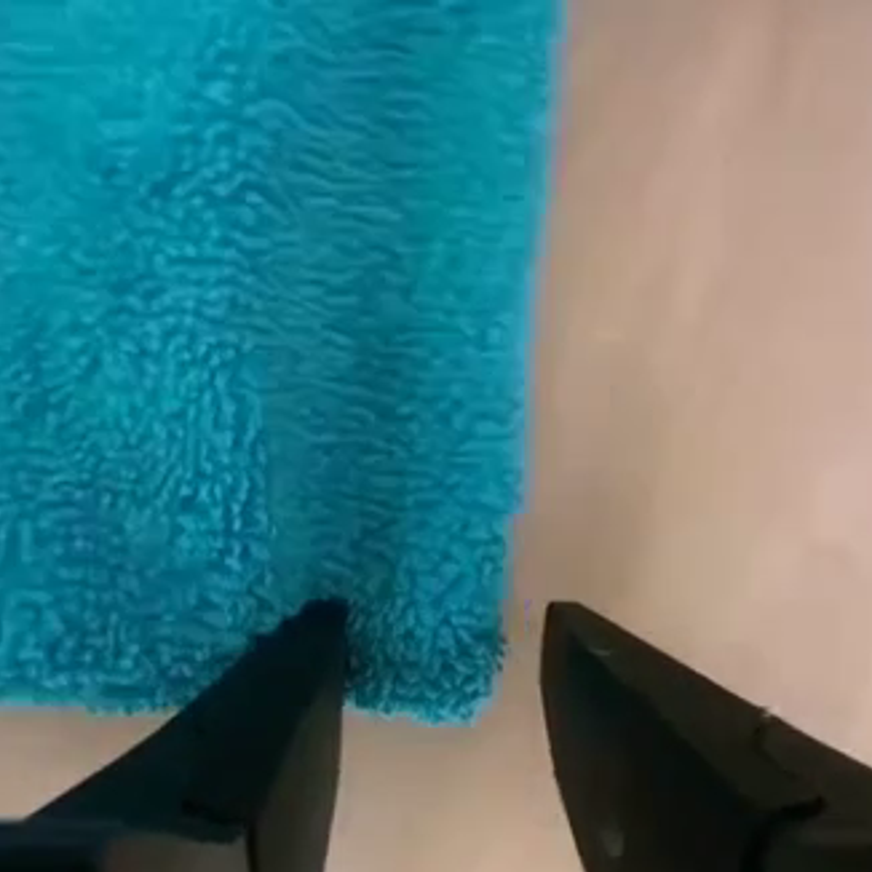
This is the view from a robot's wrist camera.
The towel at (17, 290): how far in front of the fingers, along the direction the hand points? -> 0.5 inches
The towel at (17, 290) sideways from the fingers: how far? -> 2.1 inches left
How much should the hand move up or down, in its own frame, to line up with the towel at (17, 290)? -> 1.6 inches up
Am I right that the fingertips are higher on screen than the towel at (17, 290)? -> no
